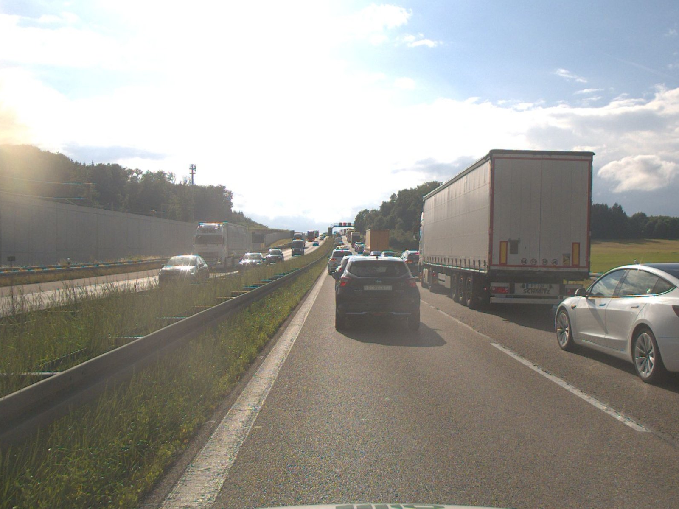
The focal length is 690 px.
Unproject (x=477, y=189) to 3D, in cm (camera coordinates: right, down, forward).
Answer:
(383, -171, 1891)

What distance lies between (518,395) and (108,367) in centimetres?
436

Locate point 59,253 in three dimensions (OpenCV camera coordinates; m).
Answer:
(-24.73, -0.10, 61.07)

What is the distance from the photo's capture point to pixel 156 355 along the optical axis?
6794 millimetres

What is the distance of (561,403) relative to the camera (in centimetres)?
701

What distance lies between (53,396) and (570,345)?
888 cm

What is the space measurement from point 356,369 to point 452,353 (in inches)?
85.7

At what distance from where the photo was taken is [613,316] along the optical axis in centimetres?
953

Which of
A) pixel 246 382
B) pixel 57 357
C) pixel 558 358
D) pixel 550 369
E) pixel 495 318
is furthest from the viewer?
pixel 495 318

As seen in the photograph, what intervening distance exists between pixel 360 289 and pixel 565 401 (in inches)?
261

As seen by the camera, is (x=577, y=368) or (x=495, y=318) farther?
(x=495, y=318)

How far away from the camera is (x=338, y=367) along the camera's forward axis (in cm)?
938

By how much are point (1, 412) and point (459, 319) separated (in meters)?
13.4

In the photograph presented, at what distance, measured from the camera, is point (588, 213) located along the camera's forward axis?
1707cm

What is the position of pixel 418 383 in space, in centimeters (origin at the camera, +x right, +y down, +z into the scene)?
(94, 147, 819)

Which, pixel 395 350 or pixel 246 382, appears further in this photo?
pixel 395 350

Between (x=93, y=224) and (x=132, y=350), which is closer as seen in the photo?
(x=132, y=350)

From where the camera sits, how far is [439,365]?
950 cm

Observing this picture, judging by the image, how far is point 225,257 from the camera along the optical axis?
60802 mm

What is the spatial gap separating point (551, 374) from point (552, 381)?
519 millimetres

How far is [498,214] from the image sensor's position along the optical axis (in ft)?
56.7

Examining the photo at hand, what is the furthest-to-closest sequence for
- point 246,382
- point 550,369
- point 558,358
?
point 558,358, point 550,369, point 246,382

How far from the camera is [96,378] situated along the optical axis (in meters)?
5.25
